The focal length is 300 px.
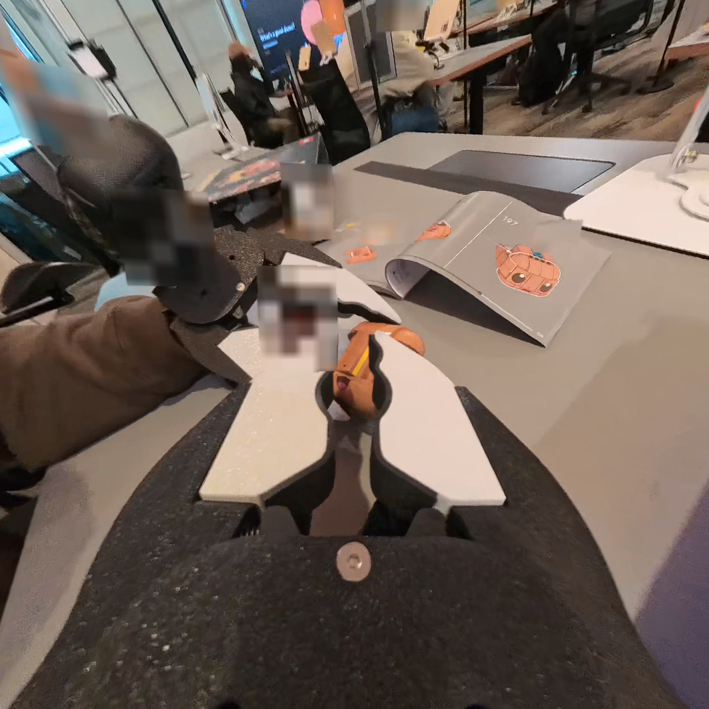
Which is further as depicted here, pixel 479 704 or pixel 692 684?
pixel 692 684

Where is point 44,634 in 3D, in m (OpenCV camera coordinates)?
(-0.188, 0.170, 0.181)

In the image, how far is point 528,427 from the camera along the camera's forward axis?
0.598 ft

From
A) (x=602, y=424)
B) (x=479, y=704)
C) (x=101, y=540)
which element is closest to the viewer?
(x=479, y=704)

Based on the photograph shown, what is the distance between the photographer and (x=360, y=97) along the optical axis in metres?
1.889

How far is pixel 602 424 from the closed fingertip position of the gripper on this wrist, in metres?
0.154

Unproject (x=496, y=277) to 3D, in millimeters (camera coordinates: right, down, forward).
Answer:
(113, -61, 237)

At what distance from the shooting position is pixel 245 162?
621mm

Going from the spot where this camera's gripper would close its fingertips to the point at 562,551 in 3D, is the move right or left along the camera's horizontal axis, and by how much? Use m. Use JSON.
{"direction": "right", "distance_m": 0.039}

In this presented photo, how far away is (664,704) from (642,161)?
0.487 meters

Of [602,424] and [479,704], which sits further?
[602,424]

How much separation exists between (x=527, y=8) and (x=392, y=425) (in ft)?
17.037

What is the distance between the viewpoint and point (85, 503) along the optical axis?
0.788 ft

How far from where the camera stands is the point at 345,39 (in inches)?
68.91

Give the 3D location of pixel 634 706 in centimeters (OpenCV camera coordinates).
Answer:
(3.5, 4.4, 3.8)

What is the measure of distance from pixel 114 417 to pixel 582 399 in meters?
0.384

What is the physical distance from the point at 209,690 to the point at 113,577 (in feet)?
0.087

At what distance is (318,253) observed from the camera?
20.8 centimetres

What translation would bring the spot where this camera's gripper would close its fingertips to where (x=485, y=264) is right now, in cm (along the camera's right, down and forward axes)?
(10.7, -6.5, 9.9)

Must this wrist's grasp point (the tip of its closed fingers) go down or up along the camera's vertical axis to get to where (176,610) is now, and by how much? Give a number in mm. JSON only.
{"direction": "down", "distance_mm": 46}

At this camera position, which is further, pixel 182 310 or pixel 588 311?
pixel 588 311

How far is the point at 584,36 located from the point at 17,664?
412.4cm

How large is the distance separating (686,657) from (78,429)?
0.418 metres

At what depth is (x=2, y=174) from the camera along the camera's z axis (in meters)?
3.648

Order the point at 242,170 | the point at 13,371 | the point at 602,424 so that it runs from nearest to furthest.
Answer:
1. the point at 602,424
2. the point at 13,371
3. the point at 242,170

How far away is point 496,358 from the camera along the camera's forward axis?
221 mm

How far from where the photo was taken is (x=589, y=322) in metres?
0.220
